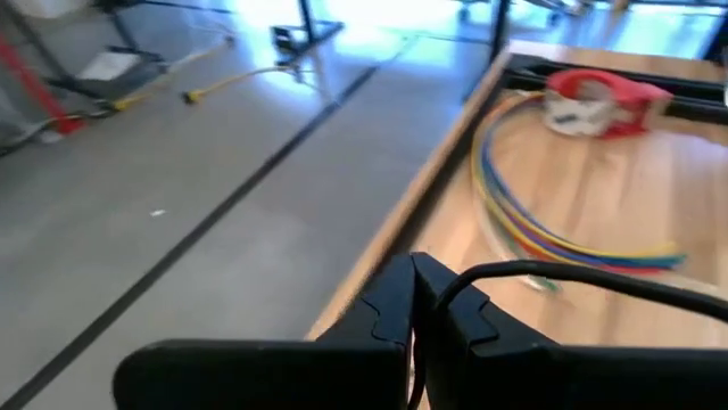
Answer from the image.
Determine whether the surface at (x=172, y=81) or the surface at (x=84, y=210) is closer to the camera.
the surface at (x=84, y=210)

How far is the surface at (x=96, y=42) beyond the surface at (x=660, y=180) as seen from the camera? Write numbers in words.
two hundred fifty-nine centimetres

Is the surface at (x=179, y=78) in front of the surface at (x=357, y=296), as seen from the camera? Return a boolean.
false

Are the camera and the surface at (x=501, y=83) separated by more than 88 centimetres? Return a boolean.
false

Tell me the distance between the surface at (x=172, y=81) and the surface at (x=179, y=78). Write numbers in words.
five centimetres

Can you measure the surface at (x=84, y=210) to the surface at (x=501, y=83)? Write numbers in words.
two hundred centimetres

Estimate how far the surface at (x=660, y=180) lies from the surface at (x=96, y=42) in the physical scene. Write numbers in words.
three hundred ninety-one centimetres

